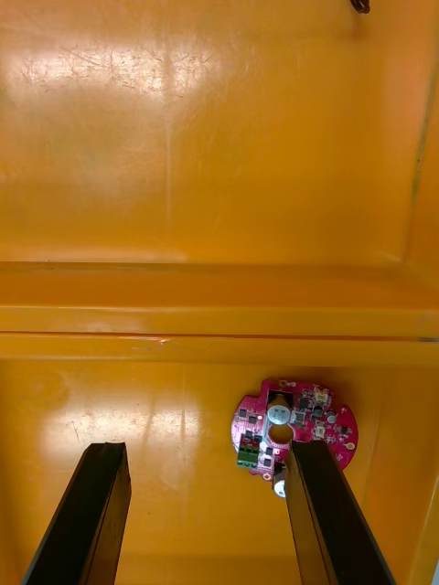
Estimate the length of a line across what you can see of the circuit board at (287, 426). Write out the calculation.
True size: about 8.9 cm
Opposite edges: (232, 435), (353, 416)
Size in pixels = sqrt((353 - 232)^2 + (435 - 416)^2) = 122 px
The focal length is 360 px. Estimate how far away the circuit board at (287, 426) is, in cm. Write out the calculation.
Distance from the camera = focal length * true size / size in pixels = 360 * 8.9 / 122 = 26.3 cm
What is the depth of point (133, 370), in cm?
26.0
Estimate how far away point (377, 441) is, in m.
0.270
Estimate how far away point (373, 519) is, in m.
0.277
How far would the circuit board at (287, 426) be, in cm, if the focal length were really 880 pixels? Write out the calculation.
Distance from the camera = focal length * true size / size in pixels = 880 * 8.9 / 122 = 64.2 cm
